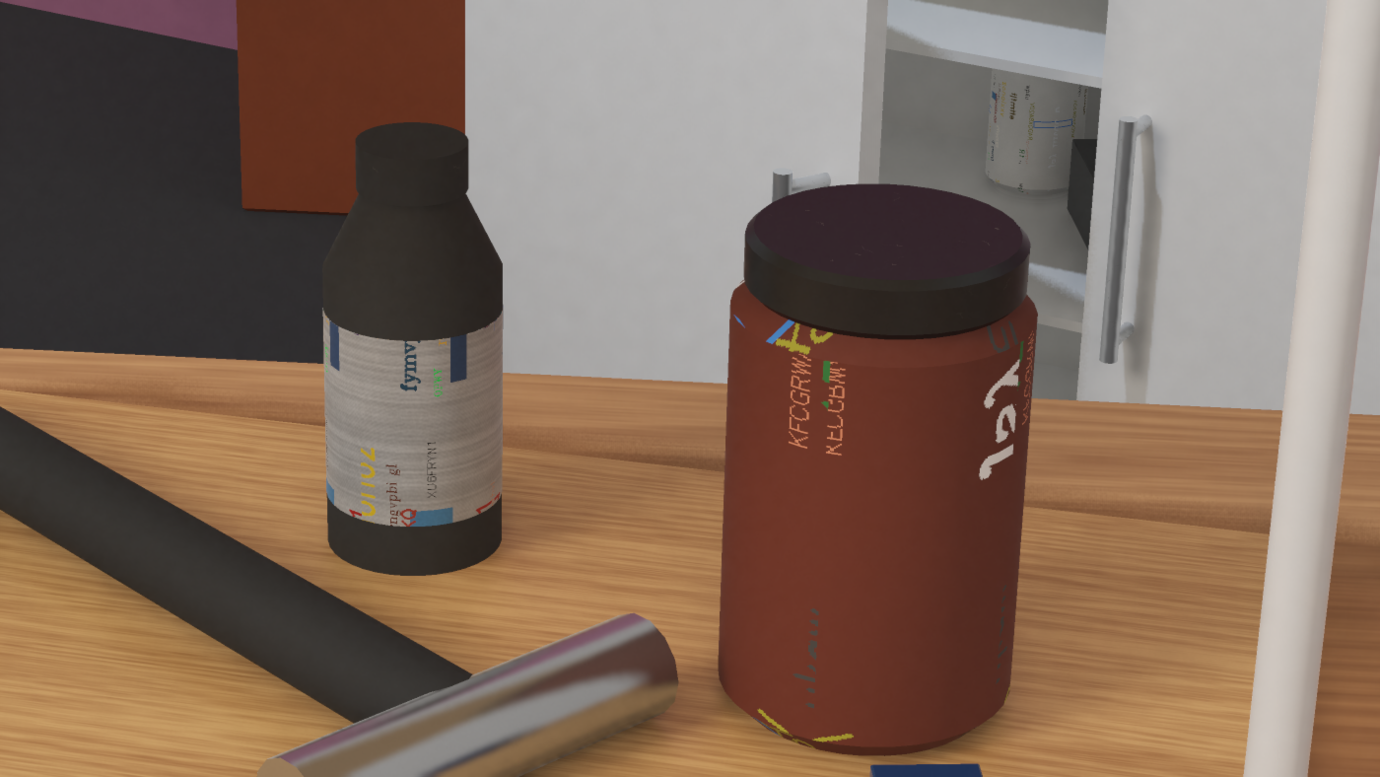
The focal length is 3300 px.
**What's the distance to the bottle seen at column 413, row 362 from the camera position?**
0.875 m

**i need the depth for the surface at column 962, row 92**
2.313 m

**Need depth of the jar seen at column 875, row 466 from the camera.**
0.779 m

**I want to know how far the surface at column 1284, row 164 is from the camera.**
1.900 m

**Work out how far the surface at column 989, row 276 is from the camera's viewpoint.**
0.772 m

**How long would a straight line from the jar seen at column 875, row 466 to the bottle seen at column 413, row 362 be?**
0.153 m

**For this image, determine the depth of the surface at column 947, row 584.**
0.796 m

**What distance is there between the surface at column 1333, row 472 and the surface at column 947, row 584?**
0.210 m

